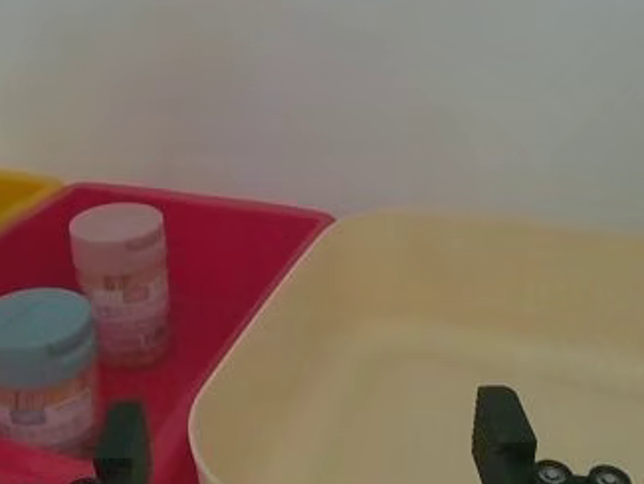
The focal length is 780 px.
To pick up the pink-lidded jar, how wide is it across?
45mm
longest dimension the pink-lidded jar
86mm
What depth does the camera see the large cream tray at?
406mm
Along the viewing direction, how far away is the pink-lidded jar?
396mm
